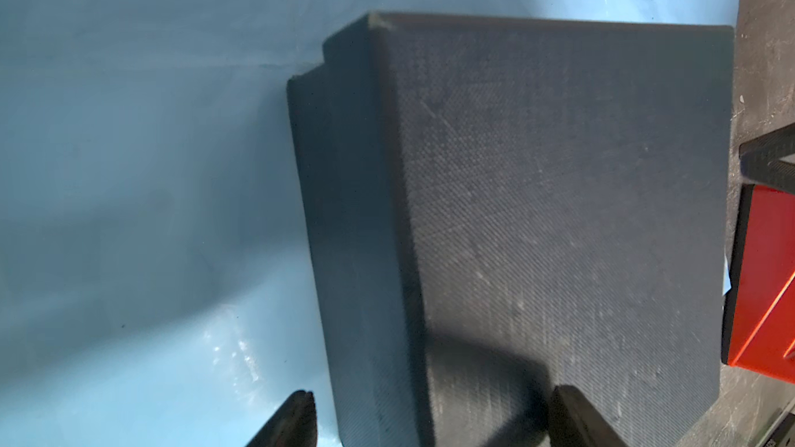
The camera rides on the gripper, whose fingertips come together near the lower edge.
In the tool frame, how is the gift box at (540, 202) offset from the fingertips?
2.4 cm right, 4.8 cm up and 1.4 cm forward
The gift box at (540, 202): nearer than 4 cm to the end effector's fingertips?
nope
